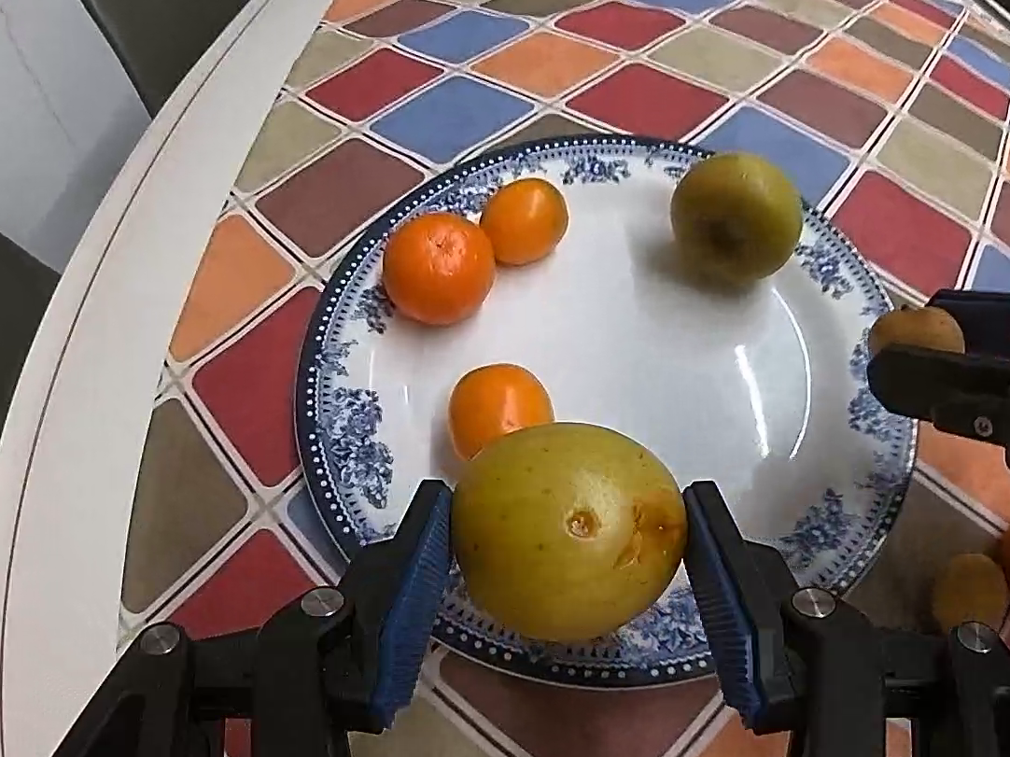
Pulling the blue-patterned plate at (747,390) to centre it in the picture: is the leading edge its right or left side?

left

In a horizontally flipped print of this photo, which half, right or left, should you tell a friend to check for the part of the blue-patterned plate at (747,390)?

left

